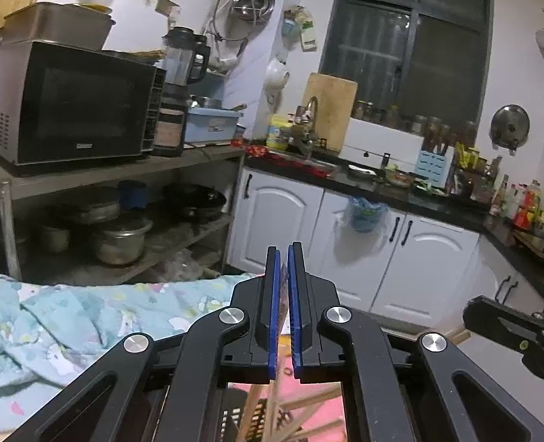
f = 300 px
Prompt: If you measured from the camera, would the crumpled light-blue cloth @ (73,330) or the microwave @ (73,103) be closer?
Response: the crumpled light-blue cloth

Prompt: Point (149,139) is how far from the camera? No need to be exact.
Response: 85 cm

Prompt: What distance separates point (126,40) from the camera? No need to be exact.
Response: 95 cm

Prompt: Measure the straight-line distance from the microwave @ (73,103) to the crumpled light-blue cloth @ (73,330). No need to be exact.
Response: 47 cm

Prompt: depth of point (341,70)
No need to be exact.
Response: 188 cm

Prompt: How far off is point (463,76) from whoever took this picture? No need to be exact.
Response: 157 cm

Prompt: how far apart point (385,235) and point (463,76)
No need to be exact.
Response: 127 cm

